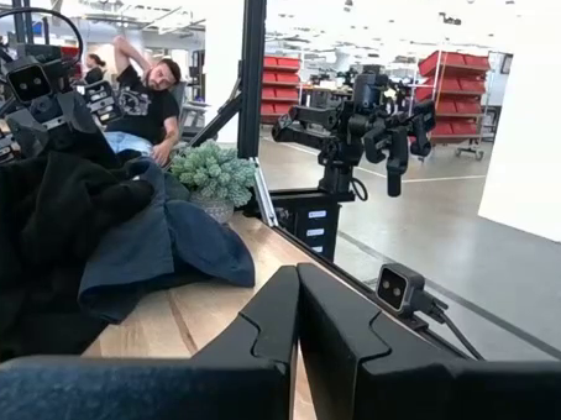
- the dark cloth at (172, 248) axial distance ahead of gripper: 35 centimetres
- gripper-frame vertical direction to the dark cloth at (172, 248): down
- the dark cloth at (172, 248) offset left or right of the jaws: 12 centimetres to the left
